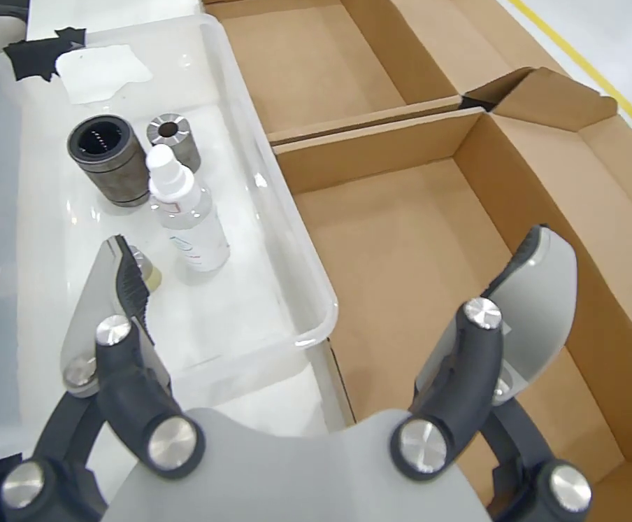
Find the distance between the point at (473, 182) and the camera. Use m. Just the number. 0.341
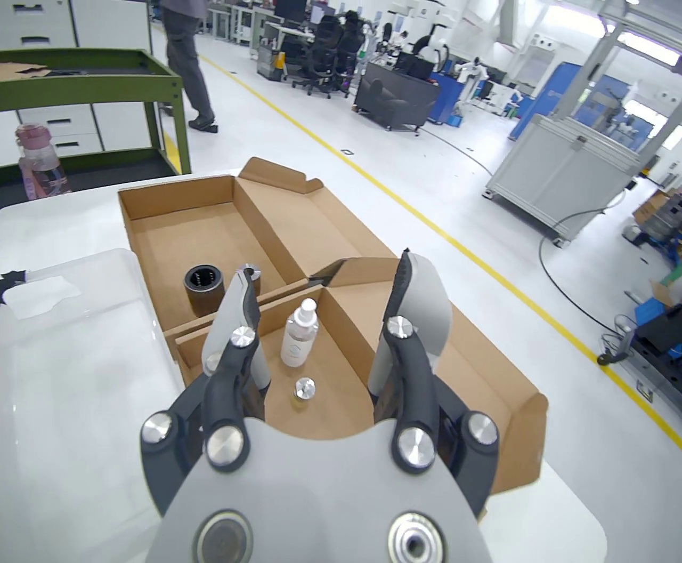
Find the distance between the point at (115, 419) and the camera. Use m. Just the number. 0.284
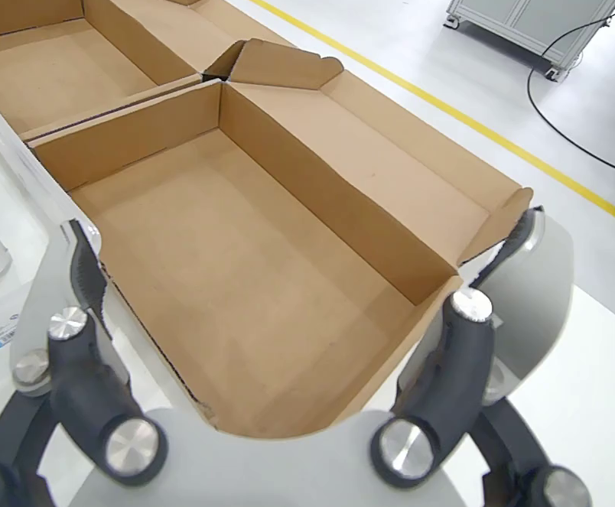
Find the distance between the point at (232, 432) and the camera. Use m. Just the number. 0.273
